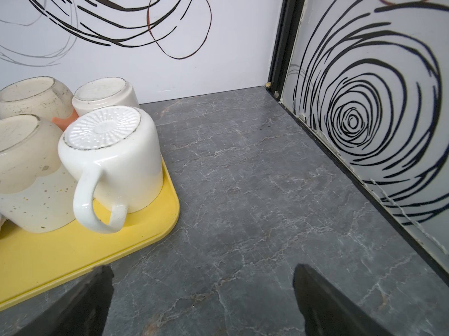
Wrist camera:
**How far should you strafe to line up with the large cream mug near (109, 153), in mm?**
79 mm left.

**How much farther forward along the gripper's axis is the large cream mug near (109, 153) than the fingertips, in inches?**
3.5 in.

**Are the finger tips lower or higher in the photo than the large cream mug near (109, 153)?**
Lower.

